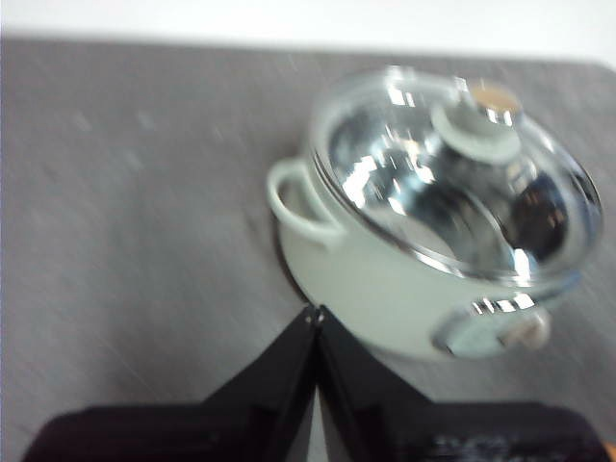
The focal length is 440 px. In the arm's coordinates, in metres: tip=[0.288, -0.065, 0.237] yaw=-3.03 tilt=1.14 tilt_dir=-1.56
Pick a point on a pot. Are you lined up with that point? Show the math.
Pot: pixel (385, 289)
Going straight down, the gripper lands: below the image
Gap right in the image ≈ 0.075 m
Gap up in the image ≈ 0.117 m
Image right, in the arm's axes = (cos(yaw), sin(yaw)) = (cos(-3.03), sin(-3.03)) = (-0.994, -0.111)
Image up, in the arm's axes = (-sin(yaw), cos(yaw)) = (0.111, -0.994)
Move = gap right · image right + gap up · image up = 0.075 · (-0.994, -0.111) + 0.117 · (0.111, -0.994) = (-0.062, -0.125) m
Goal = tip + move = (0.288, -0.065) + (-0.062, -0.125) = (0.226, -0.190) m
Length of the move = √((-0.062)² + (-0.125)²) = 0.140 m
Lined up (within 0.02 m)? 0.140 ≥ 0.02, so no
